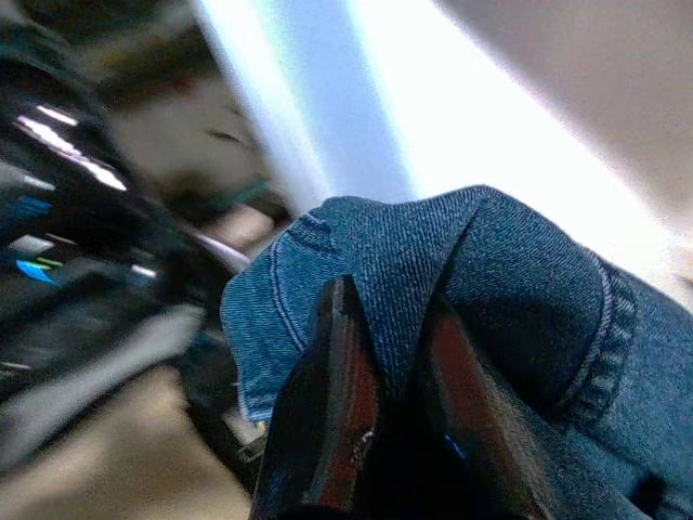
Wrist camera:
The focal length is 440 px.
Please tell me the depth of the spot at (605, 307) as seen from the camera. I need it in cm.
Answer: approximately 9.5 cm
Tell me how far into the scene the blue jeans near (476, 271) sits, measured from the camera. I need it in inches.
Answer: approximately 3.6 in
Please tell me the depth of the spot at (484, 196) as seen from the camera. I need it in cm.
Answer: approximately 9.3 cm
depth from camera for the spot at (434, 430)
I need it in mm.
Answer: approximately 61 mm
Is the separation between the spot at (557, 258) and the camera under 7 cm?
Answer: no
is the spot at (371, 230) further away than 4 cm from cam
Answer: yes
